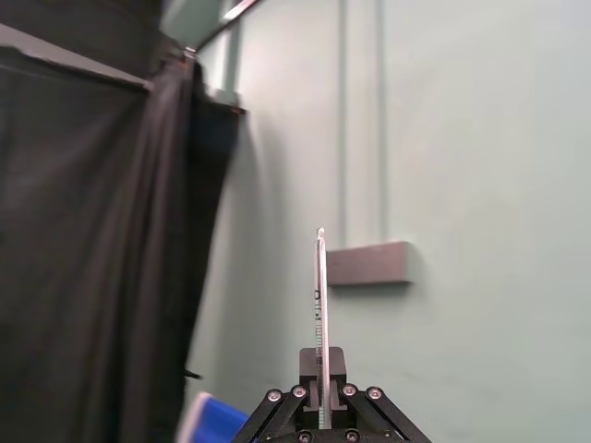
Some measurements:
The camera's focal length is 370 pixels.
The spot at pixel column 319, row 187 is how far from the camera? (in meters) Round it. About 1.06m
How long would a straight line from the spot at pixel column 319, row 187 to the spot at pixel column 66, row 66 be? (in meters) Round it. About 0.94m
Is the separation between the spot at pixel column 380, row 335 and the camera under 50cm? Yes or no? No
